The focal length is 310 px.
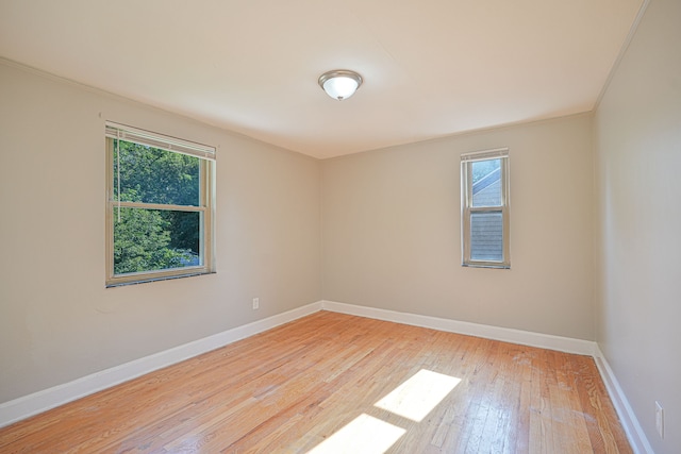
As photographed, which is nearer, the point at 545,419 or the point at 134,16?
the point at 134,16

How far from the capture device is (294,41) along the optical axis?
1.86 m

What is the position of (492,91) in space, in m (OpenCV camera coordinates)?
(1.25, -1.12, 2.57)

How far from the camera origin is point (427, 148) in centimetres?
397

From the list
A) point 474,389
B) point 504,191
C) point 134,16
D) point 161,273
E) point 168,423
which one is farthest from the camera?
point 504,191

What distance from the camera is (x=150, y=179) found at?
9.41 feet

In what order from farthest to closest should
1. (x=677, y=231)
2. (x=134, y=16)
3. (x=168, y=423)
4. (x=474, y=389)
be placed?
(x=474, y=389)
(x=168, y=423)
(x=134, y=16)
(x=677, y=231)

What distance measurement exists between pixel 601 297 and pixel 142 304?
13.4 ft

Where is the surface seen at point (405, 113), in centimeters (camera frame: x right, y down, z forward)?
(64, -111, 303)

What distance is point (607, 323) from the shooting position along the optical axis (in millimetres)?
2561

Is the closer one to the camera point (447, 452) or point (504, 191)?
point (447, 452)

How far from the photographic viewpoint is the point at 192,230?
323 cm

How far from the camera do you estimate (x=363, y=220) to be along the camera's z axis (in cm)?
453

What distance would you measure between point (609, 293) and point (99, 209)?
4.14 meters

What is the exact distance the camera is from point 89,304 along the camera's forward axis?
243cm

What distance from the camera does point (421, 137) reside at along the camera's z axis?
3854mm

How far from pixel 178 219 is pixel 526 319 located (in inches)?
149

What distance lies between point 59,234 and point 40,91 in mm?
1019

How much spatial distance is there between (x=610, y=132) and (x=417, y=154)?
6.54 ft

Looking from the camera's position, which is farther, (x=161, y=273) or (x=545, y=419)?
(x=161, y=273)

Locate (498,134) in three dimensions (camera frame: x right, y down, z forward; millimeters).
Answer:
(1786, -1047, 3518)

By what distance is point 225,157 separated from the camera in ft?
11.4

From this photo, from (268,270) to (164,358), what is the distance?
4.88 ft
